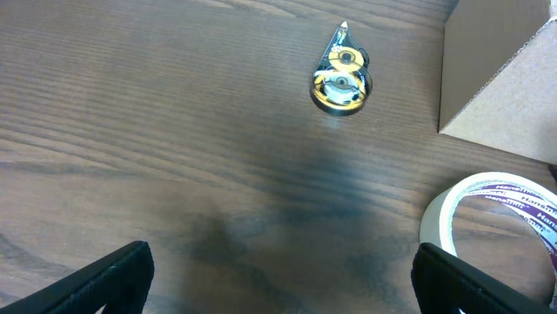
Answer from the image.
[request] What is the fingertip distance to the white tape roll at 506,187?
[reply] From the end effector fingertips to the white tape roll at 506,187 it is 16.3 cm.
